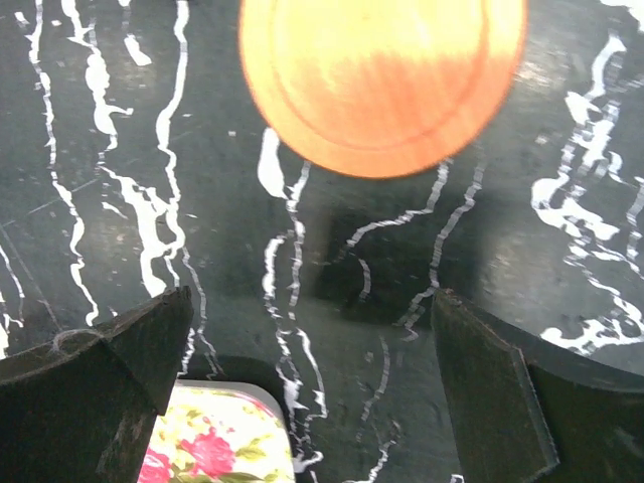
Q1. What distance separates the table at (x=608, y=151) from the camera?
A1. 5.5 inches

Q2. Which object lies further away from the lens, the surface at (x=35, y=388) or the floral tray at (x=215, y=443)?
A2. the floral tray at (x=215, y=443)

Q3. The surface at (x=183, y=259) or the orange wooden coaster at (x=381, y=86): which one is nearer the camera?
A3. the orange wooden coaster at (x=381, y=86)

Q4. I'm trying to figure out if the surface at (x=357, y=271) or the surface at (x=552, y=153) is closer to the camera. Which?
A4. the surface at (x=552, y=153)

Q5. Give me the range from the camera to the surface at (x=431, y=76).
A5. 5.5 inches

Q6. How far away from the viewer does the surface at (x=223, y=450) sit?
A6. 8.1 inches

Q7. Tell me how far into the scene the surface at (x=465, y=192) sits, measured from the camera.
A7. 6.0 inches

